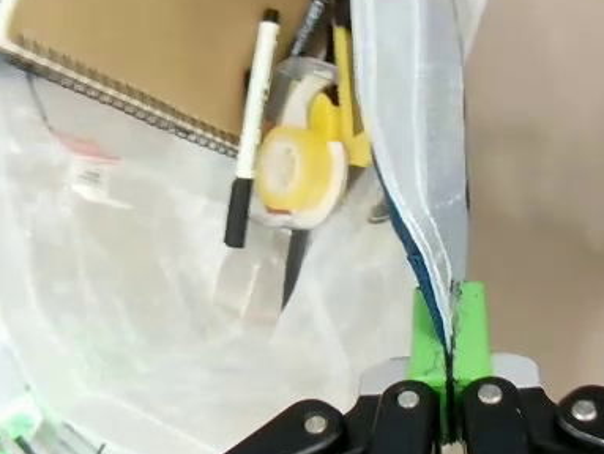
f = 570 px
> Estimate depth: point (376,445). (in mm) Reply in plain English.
That's 94 millimeters.
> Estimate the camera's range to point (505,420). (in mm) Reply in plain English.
Point (505,420) sits about 95 millimeters away.
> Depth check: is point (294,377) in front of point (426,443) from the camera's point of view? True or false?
false
